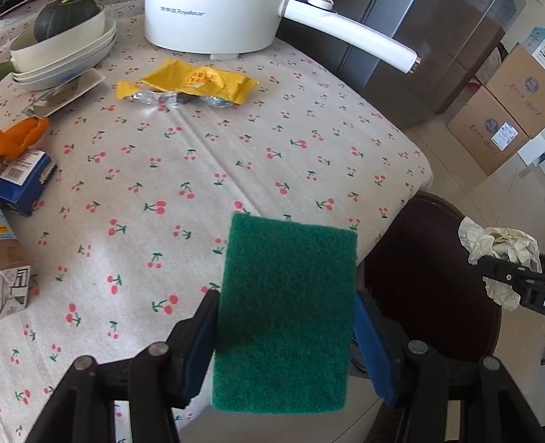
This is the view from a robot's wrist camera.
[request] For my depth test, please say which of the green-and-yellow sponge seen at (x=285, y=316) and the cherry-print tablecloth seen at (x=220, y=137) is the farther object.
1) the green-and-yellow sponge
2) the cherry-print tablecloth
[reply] 2
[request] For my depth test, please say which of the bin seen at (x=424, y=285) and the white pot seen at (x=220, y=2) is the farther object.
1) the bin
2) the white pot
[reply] 1
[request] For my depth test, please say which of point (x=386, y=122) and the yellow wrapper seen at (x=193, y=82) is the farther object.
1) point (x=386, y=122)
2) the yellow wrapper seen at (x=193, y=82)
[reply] 1
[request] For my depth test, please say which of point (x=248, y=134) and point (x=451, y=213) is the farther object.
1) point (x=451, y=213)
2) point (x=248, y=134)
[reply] 1
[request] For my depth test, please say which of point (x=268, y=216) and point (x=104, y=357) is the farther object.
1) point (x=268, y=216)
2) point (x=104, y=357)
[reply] 1
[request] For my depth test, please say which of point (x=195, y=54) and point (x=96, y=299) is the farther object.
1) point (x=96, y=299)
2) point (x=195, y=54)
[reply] 2
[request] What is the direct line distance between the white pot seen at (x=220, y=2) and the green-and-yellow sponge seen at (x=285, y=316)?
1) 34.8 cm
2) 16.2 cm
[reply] 1
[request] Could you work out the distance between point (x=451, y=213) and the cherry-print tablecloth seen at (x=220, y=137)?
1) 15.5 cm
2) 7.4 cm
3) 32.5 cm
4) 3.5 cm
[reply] 3
